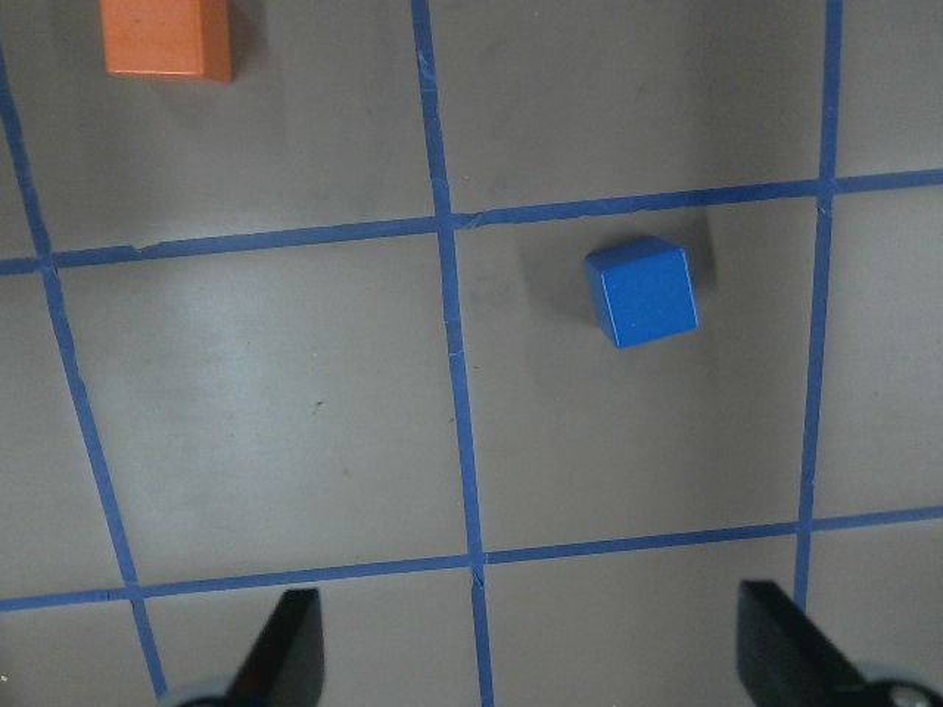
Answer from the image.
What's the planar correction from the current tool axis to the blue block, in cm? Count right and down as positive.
(8.0, -7.3)
